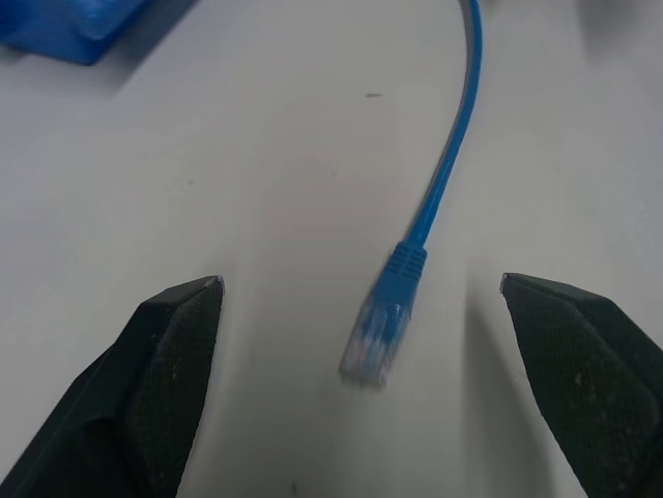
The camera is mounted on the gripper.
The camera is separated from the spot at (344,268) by 4.5 in.
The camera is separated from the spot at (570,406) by 2.9 in.
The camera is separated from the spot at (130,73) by 6.3 in.
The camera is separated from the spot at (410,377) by 3.9 in.
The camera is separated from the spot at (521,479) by 3.5 in.
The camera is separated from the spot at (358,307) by 4.3 in.
